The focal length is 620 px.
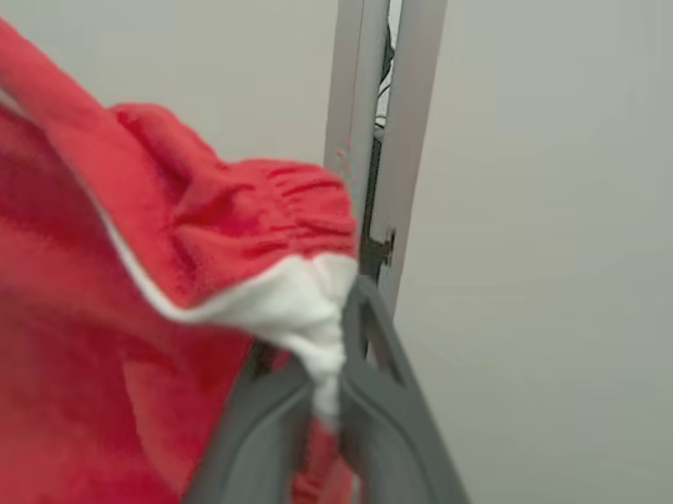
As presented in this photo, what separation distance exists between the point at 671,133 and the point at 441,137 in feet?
0.52

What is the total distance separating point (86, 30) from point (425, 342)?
1.288ft

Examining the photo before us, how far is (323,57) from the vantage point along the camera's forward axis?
0.47 m

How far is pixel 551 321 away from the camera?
0.48 meters

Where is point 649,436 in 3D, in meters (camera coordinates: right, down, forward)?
(0.256, 0.151, 0.492)

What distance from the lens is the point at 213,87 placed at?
1.633 feet

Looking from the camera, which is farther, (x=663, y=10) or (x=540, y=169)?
(x=540, y=169)

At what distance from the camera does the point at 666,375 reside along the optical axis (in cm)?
47.2

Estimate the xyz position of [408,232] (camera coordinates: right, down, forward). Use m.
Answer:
(0.058, -0.016, 0.494)

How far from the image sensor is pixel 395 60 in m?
0.45

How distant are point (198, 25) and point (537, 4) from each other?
0.839 ft

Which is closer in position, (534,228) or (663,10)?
(663,10)

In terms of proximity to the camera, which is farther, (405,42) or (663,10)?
(405,42)

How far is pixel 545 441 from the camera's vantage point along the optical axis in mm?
521

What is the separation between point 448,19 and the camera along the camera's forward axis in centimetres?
43.4

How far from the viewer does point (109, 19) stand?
50.4 centimetres

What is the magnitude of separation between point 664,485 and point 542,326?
17.6 centimetres

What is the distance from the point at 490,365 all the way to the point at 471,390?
3.0 centimetres

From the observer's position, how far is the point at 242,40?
1.568 ft

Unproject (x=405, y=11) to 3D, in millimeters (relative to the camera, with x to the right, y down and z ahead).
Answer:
(50, -174, 441)

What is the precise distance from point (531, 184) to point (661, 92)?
0.341 feet
